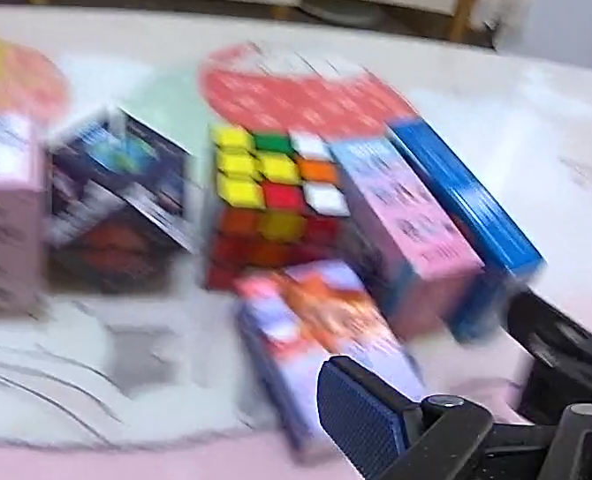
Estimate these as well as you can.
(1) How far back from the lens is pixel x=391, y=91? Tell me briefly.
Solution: By my estimate, pixel x=391, y=91 is 0.486 m from the camera.
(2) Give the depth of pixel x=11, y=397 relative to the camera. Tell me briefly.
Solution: Measured from the camera, pixel x=11, y=397 is 0.243 m away.
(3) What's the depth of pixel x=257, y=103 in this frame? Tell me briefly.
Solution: Along the camera's viewing axis, pixel x=257, y=103 is 0.434 m out.
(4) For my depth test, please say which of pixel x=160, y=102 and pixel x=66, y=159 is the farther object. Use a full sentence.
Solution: Ranking pixel x=160, y=102 and pixel x=66, y=159 by depth, the farther comes out as pixel x=160, y=102.
